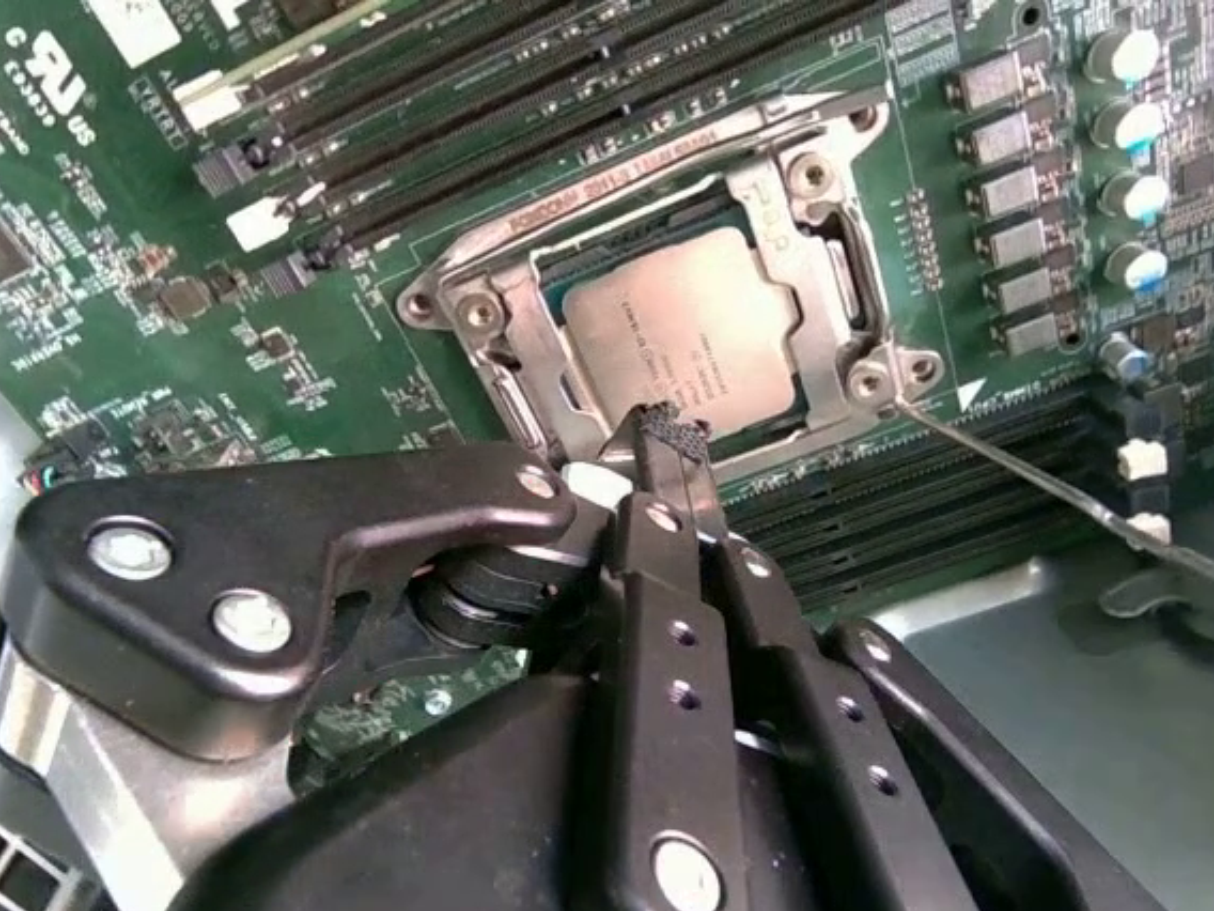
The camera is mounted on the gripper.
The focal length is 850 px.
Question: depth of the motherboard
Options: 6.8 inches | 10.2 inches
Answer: 6.8 inches

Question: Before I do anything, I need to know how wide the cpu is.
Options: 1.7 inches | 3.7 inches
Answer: 1.7 inches

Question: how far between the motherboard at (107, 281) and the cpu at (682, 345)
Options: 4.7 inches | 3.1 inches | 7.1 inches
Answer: 4.7 inches

